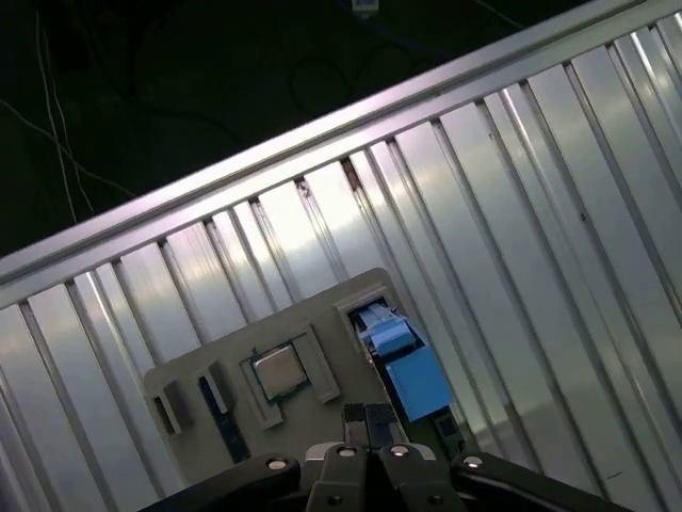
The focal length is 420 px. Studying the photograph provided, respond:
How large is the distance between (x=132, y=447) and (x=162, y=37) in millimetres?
1183

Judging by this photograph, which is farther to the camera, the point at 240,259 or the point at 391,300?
the point at 240,259

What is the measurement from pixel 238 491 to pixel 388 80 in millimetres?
1239

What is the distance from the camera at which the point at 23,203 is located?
116.5 centimetres

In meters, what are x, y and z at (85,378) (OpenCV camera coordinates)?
(-0.200, 0.093, 0.331)

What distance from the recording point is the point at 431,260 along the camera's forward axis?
13.37 inches

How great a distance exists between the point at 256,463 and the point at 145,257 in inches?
10.62

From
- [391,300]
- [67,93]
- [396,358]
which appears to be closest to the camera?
[396,358]

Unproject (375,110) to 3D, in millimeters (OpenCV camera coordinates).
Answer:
(30, -121, 339)

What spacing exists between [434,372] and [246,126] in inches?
44.12

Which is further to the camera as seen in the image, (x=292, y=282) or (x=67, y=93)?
(x=67, y=93)

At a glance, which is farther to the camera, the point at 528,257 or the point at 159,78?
the point at 159,78

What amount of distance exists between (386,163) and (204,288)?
176mm

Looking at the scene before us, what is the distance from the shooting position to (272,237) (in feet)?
1.117

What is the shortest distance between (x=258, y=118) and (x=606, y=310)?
1.039 m

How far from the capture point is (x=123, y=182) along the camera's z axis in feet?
3.825

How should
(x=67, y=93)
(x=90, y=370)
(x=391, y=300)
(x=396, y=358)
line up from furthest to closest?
(x=67, y=93), (x=90, y=370), (x=391, y=300), (x=396, y=358)

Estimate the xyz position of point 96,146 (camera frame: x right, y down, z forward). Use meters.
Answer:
(-0.674, -0.318, 1.167)

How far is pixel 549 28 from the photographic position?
341 mm

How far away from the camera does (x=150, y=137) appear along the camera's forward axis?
1.168 meters

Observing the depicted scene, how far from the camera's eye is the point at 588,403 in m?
0.338

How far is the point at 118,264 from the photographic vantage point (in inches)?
13.33

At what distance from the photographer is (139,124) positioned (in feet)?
3.830
